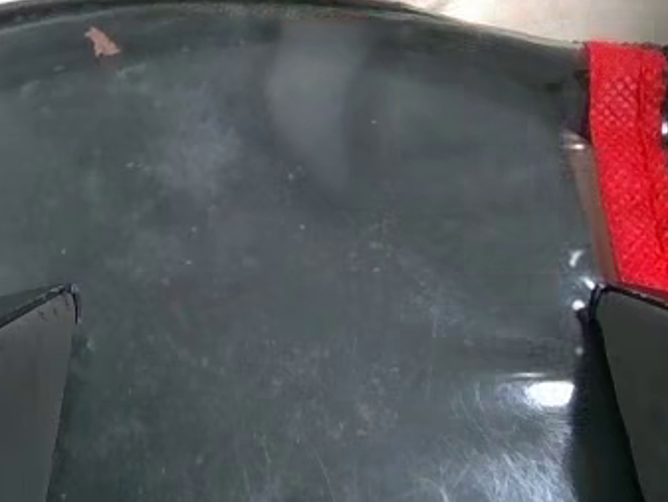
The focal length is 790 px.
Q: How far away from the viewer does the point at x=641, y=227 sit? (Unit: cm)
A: About 11.8 cm.
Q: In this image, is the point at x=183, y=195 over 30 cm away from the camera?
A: No.
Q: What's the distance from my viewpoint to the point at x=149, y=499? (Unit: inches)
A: About 3.7 in.
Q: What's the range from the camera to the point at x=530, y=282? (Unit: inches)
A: About 4.4 in.
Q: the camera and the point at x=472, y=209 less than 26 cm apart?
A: Yes.
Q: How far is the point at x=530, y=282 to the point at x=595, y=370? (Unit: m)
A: About 0.015 m.
